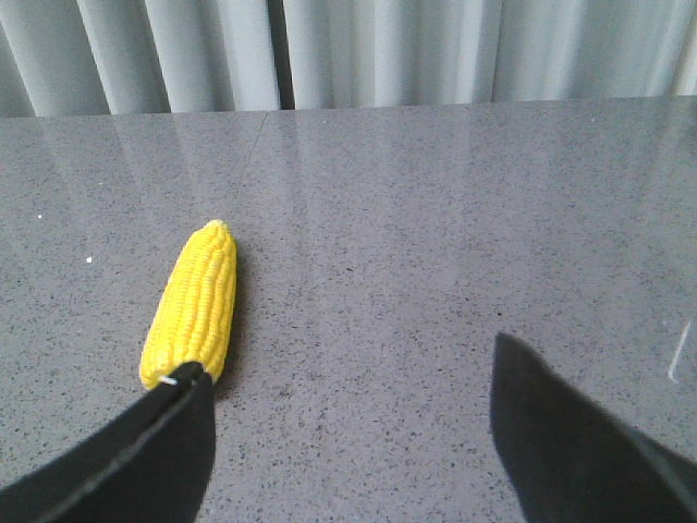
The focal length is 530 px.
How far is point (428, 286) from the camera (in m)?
0.428
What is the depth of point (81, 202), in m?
0.560
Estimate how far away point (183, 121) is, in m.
0.722
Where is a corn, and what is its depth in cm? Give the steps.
Location: (194, 306)
Endpoints: (160, 298), (233, 315)
Apparent span = √((233 - 160)² + (315 - 298)²) = 75 px
Real span ≈ 5.1 cm
Depth = focal length · real span / apparent span = 530 · 5.1 / 75 = 36.0 cm
